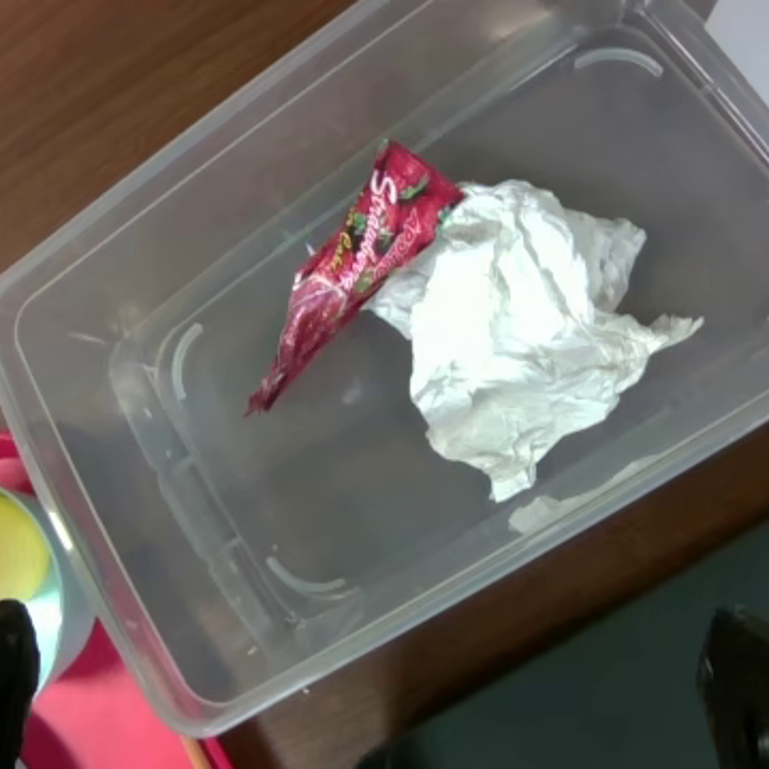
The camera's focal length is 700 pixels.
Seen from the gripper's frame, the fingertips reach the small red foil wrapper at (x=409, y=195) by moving 2cm to the right, 2cm up and 23cm forward.
